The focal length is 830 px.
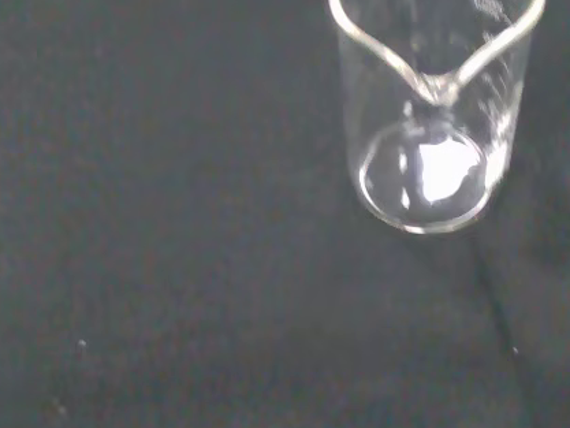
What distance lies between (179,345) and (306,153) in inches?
4.12

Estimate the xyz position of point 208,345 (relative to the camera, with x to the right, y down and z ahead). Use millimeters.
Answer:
(-30, 51, 330)

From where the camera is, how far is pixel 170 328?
335 mm

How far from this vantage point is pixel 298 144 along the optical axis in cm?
38.1

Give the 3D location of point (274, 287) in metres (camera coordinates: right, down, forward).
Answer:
(-0.004, 0.030, 0.341)

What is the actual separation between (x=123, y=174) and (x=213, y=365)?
0.105 m

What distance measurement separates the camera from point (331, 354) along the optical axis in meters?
0.323

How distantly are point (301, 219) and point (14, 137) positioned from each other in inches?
5.75

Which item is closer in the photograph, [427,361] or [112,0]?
[427,361]

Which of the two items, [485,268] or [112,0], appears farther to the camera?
[112,0]

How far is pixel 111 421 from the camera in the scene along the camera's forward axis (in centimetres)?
31.7

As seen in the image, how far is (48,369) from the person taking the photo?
32.9 centimetres

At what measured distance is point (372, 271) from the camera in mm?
342

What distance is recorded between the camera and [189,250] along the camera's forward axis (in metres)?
0.354

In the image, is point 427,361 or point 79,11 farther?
point 79,11

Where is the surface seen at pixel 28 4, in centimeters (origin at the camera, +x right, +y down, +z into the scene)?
(-13.9, -11.4, 45.3)

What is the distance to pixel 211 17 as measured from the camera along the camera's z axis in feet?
1.425

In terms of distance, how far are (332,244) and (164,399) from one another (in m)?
0.092

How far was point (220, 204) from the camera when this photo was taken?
366 millimetres

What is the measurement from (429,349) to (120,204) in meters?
0.148

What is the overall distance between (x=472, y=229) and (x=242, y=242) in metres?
0.097
